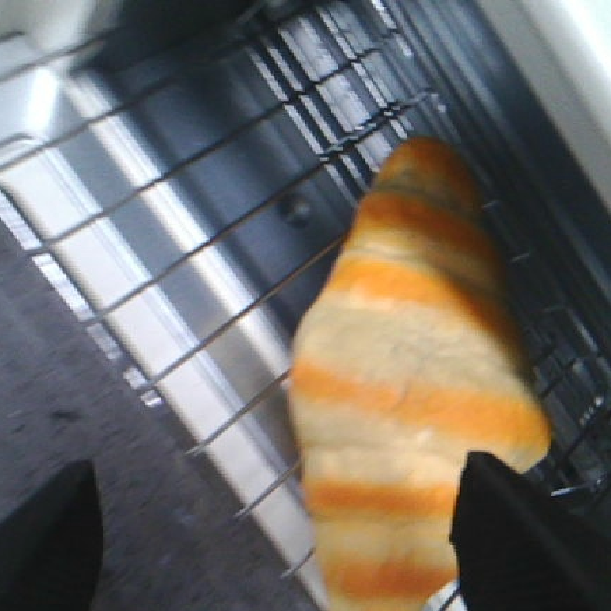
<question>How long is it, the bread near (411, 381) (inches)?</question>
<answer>Judging from the image, the bread near (411, 381) is about 4.7 inches long.</answer>
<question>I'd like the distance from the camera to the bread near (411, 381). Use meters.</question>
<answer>The camera sees the bread near (411, 381) at a depth of 0.185 meters.</answer>
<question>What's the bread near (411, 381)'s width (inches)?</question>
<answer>The width of the bread near (411, 381) is 2.7 inches.</answer>
